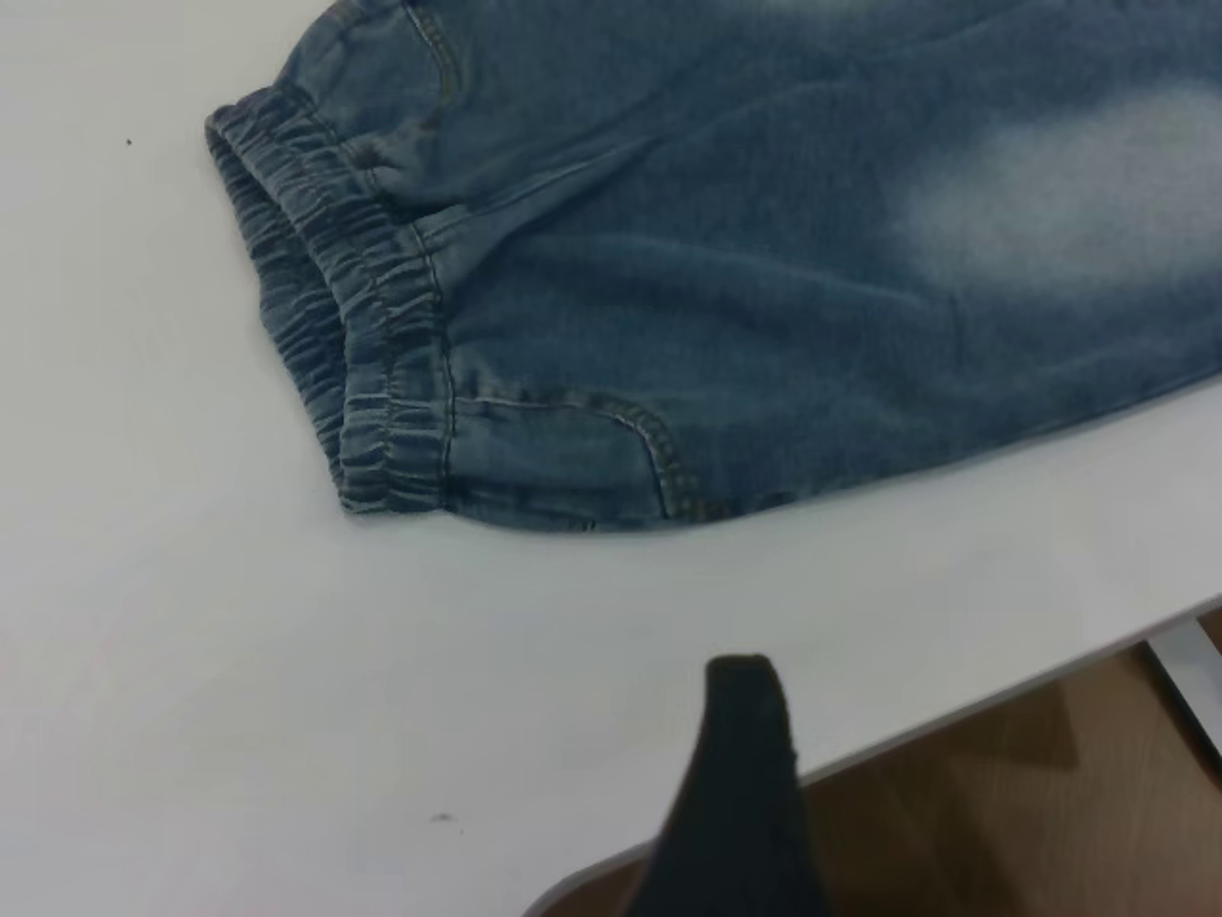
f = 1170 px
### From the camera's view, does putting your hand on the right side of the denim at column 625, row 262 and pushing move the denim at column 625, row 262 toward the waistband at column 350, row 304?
yes

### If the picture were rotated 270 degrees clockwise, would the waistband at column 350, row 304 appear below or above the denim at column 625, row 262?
below

